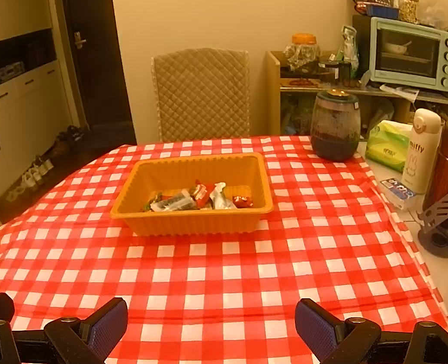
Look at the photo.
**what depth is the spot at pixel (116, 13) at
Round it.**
1.4 metres from the camera.

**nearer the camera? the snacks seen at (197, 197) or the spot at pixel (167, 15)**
The snacks seen at (197, 197) is in front.

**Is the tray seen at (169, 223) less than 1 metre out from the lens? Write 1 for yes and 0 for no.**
1

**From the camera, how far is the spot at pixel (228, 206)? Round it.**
0.6 metres or so.

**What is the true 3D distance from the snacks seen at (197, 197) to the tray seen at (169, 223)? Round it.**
It comes to 0.1 metres.

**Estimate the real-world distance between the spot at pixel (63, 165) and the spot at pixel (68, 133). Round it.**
0.5 metres or so.

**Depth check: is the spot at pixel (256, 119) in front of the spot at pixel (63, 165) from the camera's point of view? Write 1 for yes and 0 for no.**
1

